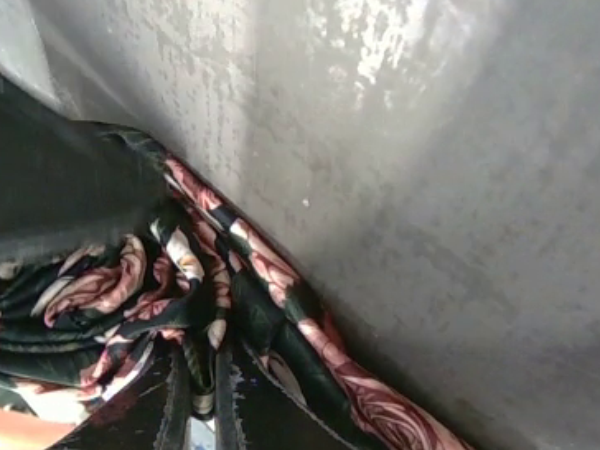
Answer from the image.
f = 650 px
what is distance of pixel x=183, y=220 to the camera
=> ~4.9 in.
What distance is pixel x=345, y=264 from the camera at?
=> ~3.8 in.
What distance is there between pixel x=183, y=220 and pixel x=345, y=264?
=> ~1.6 in.
